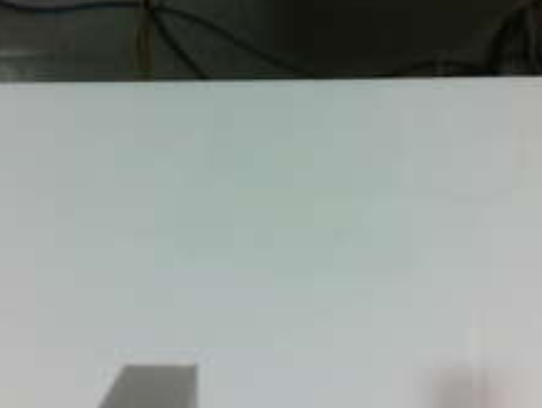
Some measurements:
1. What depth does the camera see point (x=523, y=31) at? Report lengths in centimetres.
124.2 cm.
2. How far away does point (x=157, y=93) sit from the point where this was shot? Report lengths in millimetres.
298 mm.
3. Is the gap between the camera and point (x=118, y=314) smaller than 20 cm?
Nope.
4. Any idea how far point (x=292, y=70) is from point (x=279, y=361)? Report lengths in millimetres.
949 mm.
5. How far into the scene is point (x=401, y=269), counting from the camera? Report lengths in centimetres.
30.3 cm.
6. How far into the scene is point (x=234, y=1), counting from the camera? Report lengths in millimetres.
1199 mm.
